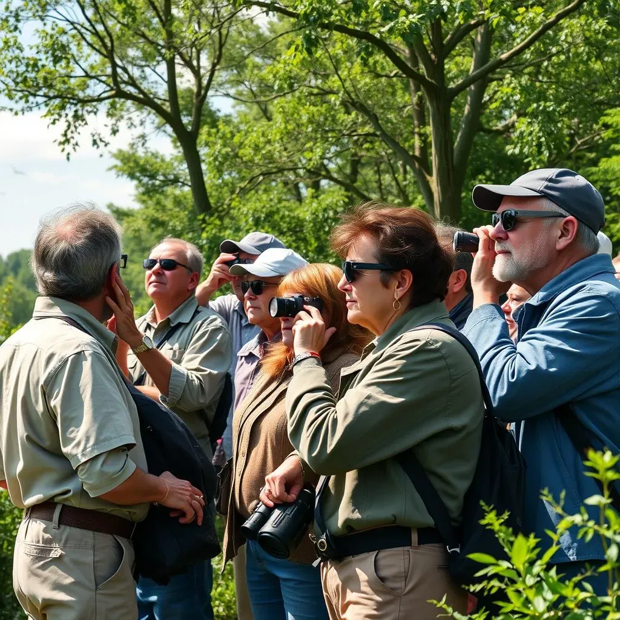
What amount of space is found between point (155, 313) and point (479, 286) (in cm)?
260

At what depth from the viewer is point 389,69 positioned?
16.2 metres

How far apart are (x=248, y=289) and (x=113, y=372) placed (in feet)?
4.74

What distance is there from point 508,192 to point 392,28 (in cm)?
708

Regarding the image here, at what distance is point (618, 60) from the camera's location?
13469mm

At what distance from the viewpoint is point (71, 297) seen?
3057 mm

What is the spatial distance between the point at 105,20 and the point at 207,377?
1602 cm

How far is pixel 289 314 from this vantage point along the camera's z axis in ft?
10.2

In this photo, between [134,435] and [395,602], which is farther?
[134,435]

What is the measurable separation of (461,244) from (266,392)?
1.11m

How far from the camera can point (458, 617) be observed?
64.8 inches

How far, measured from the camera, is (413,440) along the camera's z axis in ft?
7.86

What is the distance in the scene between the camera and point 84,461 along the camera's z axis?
8.95 ft

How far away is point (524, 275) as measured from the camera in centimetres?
272

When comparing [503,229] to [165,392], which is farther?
[165,392]

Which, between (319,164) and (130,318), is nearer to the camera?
(130,318)

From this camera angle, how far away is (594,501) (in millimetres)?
1417

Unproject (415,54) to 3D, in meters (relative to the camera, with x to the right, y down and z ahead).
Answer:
(1.86, -4.52, 14.56)

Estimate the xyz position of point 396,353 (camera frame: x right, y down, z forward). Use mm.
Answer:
(261, 130, 2467)

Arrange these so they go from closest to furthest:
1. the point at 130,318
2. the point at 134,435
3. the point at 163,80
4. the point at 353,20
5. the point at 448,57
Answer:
the point at 134,435
the point at 130,318
the point at 353,20
the point at 448,57
the point at 163,80

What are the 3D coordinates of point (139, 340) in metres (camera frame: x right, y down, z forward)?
(-0.78, 0.14, 3.79)

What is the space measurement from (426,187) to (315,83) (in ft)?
11.7

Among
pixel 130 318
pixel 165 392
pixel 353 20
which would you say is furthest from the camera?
pixel 353 20
